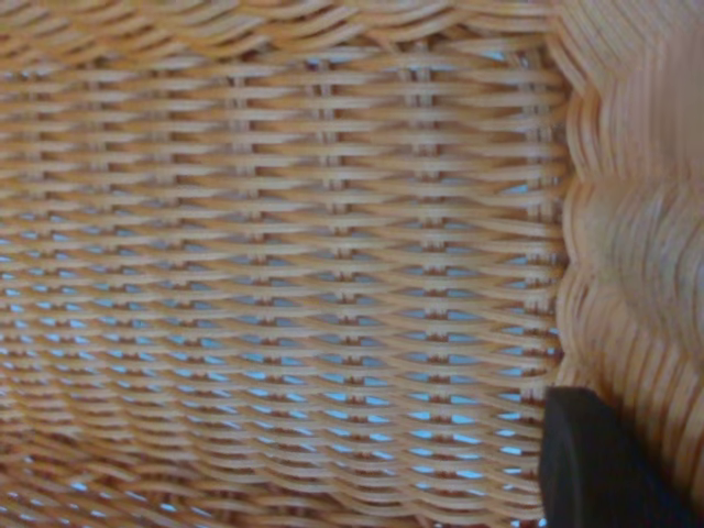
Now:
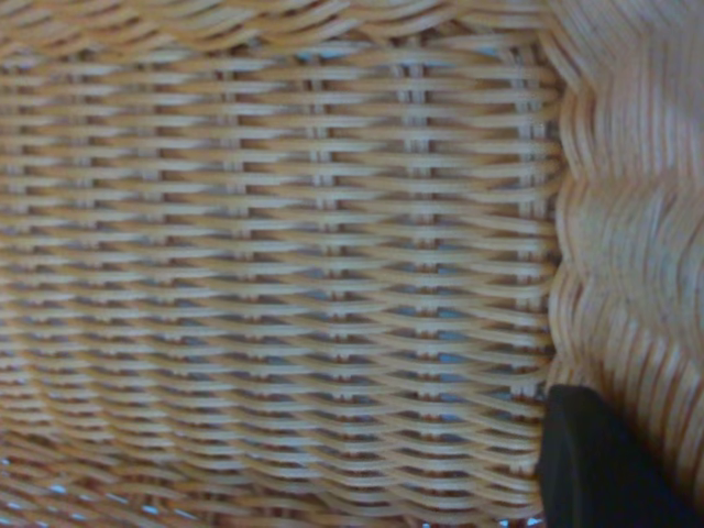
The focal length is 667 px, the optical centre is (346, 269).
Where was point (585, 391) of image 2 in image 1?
on the gripper
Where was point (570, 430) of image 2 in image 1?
on the gripper
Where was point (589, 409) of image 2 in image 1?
on the gripper
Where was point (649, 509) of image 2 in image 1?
on the gripper
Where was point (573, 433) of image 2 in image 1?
on the gripper
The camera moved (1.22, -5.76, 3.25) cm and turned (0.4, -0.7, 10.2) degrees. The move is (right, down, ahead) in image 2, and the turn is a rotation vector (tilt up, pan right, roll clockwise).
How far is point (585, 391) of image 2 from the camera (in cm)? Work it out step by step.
Match in image 1: it moves with the camera, so can't triangulate
Depth ≈ 12.1 cm
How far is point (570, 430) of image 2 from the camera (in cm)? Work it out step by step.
Match in image 1: it moves with the camera, so can't triangulate
Depth ≈ 10.7 cm
